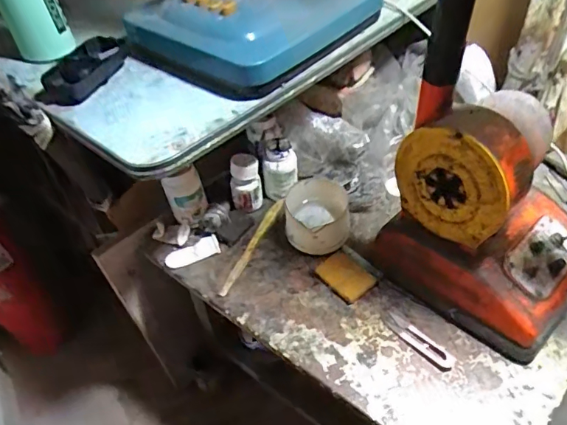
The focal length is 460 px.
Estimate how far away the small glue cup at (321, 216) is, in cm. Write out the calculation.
Edge pixels: (318, 176), (318, 255)
Actual size ≈ 10.9 cm
Size in the image = 255 - 176 = 79 px
Distance from the camera = focal length * actual size / size in the image = 460 * 10.9 / 79 = 63.5 cm
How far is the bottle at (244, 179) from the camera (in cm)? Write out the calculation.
Edge pixels: (243, 153), (249, 213)
Actual size ≈ 8.6 cm
Size in the image = sqrt((249 - 243)^2 + (213 - 153)^2) = 60 px
Distance from the camera = focal length * actual size / size in the image = 460 * 8.6 / 60 = 65.9 cm
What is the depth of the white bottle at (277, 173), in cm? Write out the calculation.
Edge pixels: (277, 138), (283, 198)
Actual size ≈ 9.0 cm
Size in the image = sqrt((283 - 277)^2 + (198 - 138)^2) = 60 px
Distance from the camera = focal length * actual size / size in the image = 460 * 9.0 / 60 = 69.0 cm
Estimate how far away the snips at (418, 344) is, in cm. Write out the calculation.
Edge pixels: (383, 313), (452, 367)
Actual size ≈ 10.5 cm
Size in the image = sqrt((452 - 383)^2 + (367 - 313)^2) = 88 px
Distance from the camera = focal length * actual size / size in the image = 460 * 10.5 / 88 = 54.9 cm
